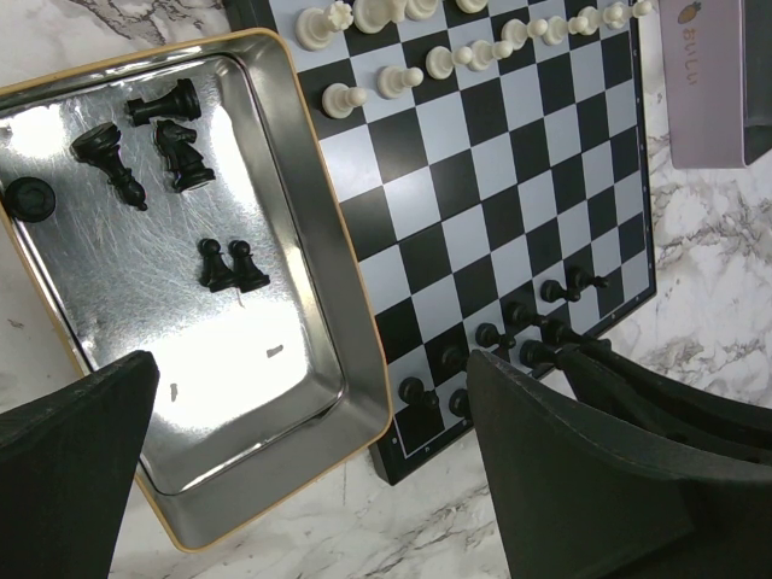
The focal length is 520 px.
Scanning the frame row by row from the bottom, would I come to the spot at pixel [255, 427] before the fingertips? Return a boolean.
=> true
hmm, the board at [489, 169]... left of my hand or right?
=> right
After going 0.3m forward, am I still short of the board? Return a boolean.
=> false
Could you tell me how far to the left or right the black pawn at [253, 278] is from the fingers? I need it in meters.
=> 0.031 left
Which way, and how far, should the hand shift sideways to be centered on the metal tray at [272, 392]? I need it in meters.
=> 0.026 left
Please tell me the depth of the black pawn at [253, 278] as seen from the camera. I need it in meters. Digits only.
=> 0.249
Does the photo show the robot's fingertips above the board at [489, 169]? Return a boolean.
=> false
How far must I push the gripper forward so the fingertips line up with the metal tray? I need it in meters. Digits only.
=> 0.058
